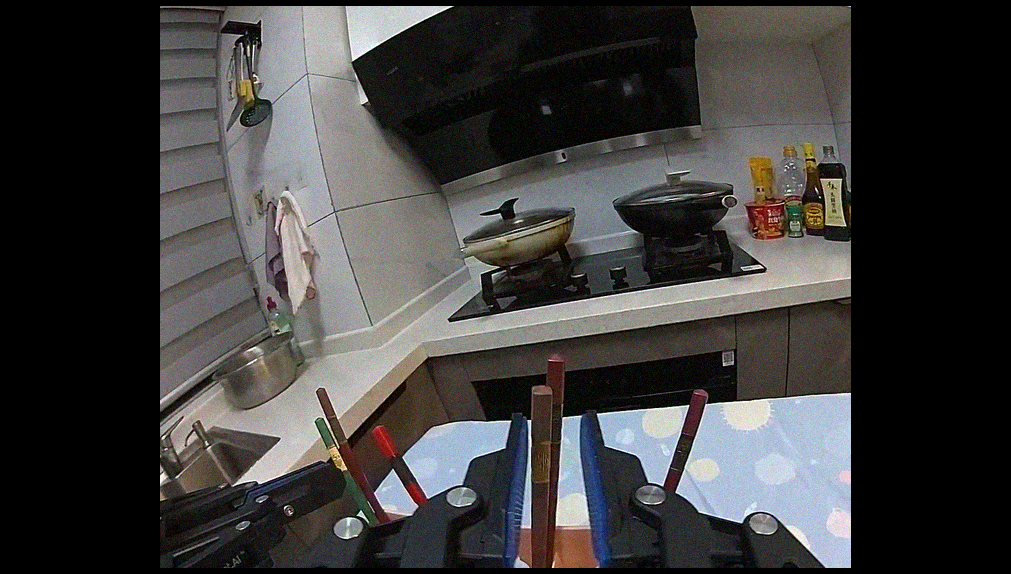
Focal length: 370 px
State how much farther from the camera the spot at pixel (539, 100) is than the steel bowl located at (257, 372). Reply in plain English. I'd say 266 mm.
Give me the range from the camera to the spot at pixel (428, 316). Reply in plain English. Looks like 1045 mm.
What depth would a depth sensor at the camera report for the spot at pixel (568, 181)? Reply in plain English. Depth: 1205 mm.
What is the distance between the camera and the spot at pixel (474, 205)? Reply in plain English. Its depth is about 1340 mm.
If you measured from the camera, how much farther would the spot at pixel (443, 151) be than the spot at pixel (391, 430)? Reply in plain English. About 488 mm further away.
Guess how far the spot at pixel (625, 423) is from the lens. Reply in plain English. Close to 425 mm.
